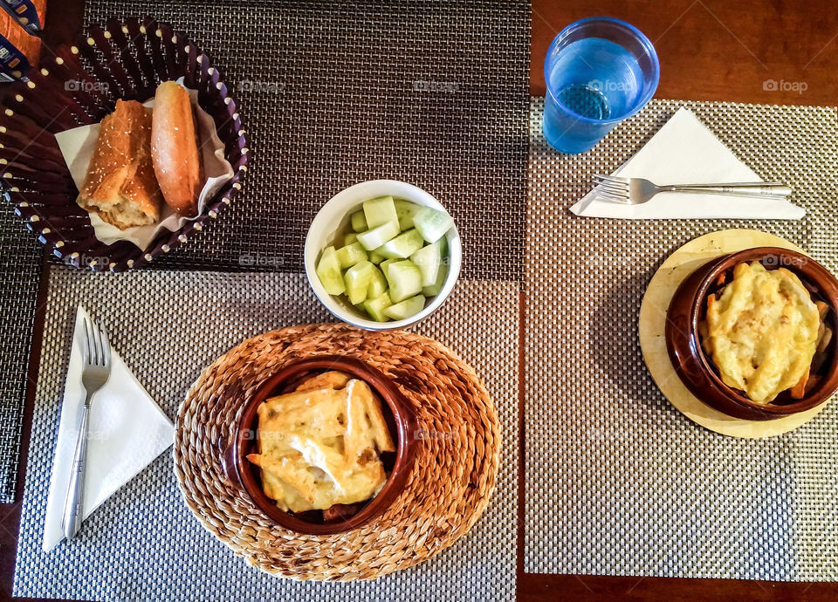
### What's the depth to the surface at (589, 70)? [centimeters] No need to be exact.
It's 73 cm away.

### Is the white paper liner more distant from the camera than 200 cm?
No.

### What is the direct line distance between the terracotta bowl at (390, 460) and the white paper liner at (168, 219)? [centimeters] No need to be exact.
Close to 29 cm.

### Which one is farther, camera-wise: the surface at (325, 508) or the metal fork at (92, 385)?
The farther one is the metal fork at (92, 385).

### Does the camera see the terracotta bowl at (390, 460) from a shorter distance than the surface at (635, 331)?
Yes.

